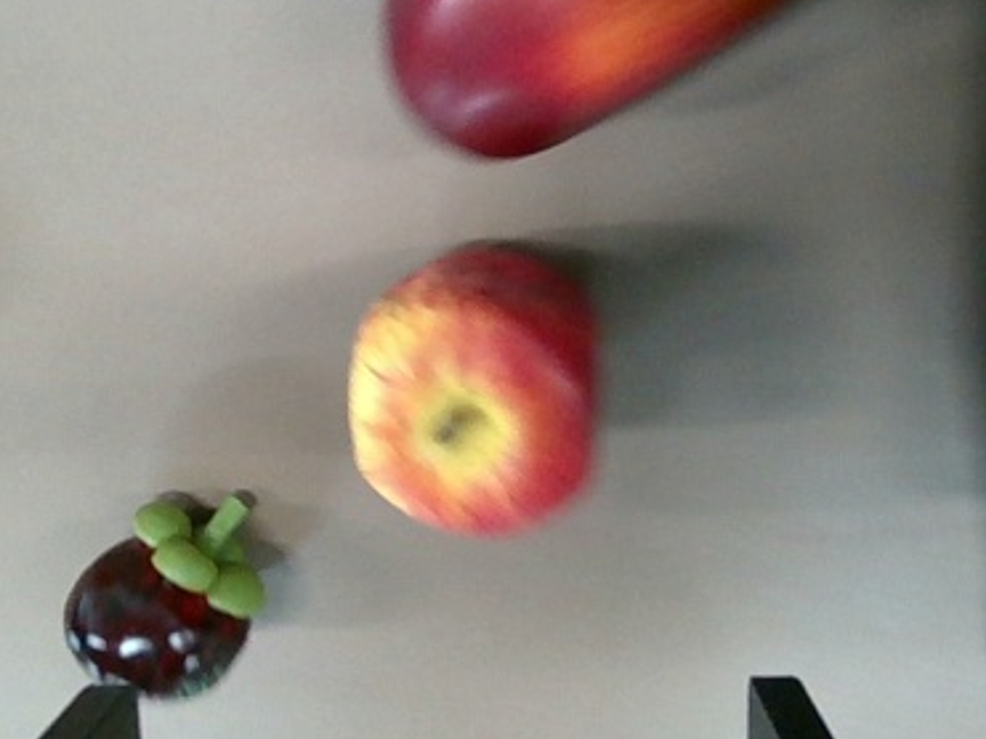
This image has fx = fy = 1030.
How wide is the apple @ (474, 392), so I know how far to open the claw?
63 mm
